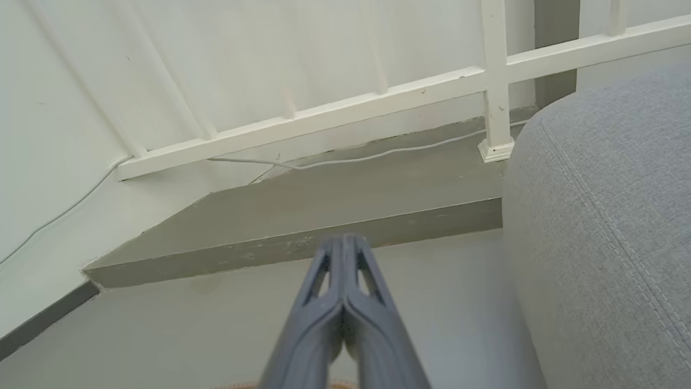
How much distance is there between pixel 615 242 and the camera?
253 millimetres

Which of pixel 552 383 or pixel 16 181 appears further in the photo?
pixel 16 181

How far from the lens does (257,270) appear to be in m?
0.802

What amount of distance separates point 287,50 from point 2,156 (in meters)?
0.630

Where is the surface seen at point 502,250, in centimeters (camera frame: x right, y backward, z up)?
(26.9, -66.4, -9.7)

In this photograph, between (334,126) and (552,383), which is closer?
(552,383)

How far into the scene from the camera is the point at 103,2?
76.2cm

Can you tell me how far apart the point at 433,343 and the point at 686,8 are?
699mm

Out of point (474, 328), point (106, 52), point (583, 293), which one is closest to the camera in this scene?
point (583, 293)

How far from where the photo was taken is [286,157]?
103.5 cm

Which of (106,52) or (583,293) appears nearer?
(583,293)

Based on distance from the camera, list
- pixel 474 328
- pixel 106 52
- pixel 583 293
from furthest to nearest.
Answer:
pixel 106 52 > pixel 474 328 > pixel 583 293

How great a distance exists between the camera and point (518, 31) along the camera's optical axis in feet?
2.845

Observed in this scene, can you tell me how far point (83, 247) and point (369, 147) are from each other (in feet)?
2.367

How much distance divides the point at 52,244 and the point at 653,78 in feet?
3.475

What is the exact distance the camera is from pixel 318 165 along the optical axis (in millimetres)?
900

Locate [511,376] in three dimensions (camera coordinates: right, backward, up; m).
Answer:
(0.215, -0.488, -0.236)

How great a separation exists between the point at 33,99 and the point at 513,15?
1.001 m

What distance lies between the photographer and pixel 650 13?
2.174ft

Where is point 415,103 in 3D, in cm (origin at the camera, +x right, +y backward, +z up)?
(12.8, -71.9, 16.5)

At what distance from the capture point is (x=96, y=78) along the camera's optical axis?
77.1 centimetres

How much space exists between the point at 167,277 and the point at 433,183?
0.628 metres

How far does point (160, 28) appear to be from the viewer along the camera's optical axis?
69.2 cm
